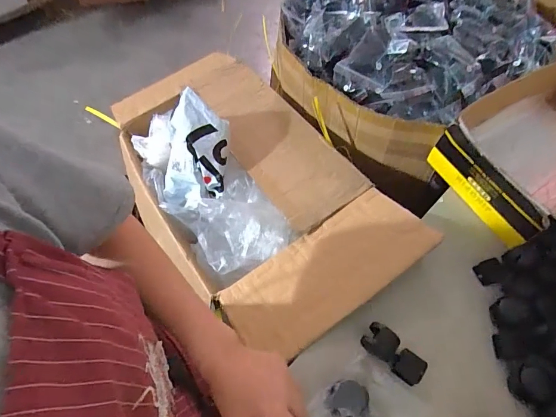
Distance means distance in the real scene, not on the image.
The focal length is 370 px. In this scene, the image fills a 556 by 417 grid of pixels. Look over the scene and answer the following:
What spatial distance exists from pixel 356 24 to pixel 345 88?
0.142 meters

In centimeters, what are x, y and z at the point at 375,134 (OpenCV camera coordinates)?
(17.8, -13.6, 67.4)

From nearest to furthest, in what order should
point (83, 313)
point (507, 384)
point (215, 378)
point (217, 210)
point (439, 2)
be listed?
point (83, 313) → point (215, 378) → point (507, 384) → point (217, 210) → point (439, 2)

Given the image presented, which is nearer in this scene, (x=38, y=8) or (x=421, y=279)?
(x=421, y=279)

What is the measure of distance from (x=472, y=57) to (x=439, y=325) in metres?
0.489

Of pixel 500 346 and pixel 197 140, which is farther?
pixel 197 140

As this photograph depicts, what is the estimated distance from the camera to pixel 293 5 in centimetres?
77.7

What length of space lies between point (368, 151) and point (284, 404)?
0.490 m

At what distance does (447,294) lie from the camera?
1.768 ft

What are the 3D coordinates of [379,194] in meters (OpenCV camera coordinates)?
(0.173, -0.024, 0.630)

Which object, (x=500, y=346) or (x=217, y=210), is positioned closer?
(x=500, y=346)

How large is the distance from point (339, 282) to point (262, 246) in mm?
179

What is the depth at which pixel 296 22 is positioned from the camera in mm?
776

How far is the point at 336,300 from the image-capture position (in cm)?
52.9

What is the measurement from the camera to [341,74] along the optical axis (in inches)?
27.03

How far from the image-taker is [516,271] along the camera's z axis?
52.9cm

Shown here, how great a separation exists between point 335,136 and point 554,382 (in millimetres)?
517

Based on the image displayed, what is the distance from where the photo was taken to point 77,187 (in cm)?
30.6

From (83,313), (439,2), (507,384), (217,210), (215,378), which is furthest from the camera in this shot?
(439,2)

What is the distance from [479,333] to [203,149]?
0.519 metres

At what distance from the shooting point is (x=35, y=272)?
20.3cm

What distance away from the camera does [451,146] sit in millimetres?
590

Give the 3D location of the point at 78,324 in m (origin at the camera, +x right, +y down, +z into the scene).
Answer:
(-0.114, 0.066, 0.211)
